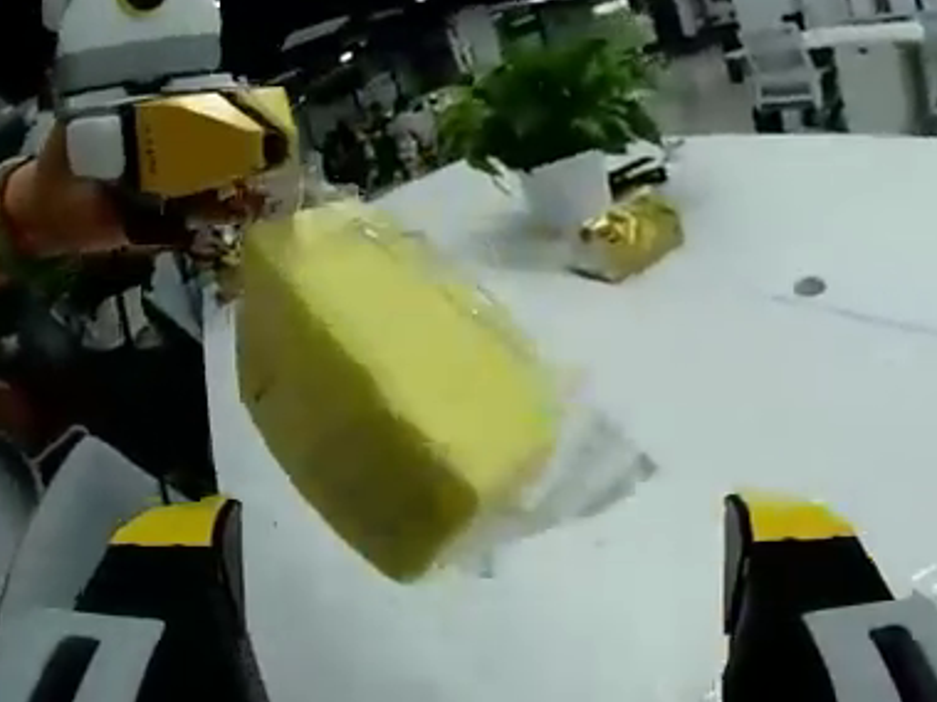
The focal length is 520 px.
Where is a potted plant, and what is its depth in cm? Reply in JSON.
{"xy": [552, 109], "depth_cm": 74.8}
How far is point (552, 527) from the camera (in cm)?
33.0
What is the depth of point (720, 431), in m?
0.357
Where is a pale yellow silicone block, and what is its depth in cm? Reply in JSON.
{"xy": [409, 414], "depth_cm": 9.5}
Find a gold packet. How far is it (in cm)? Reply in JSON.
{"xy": [639, 228], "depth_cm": 64.3}
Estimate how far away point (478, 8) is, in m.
5.359
